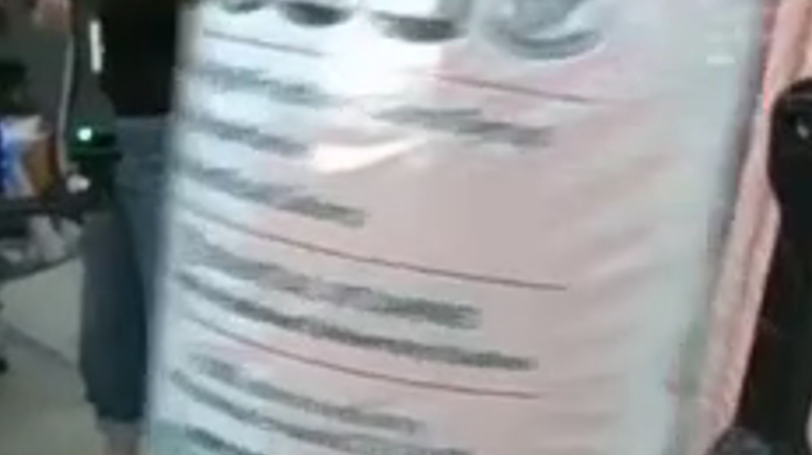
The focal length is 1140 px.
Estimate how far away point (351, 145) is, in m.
0.10
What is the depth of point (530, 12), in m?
0.10
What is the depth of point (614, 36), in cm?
9.9
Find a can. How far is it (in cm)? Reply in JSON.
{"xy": [453, 330], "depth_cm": 10.2}
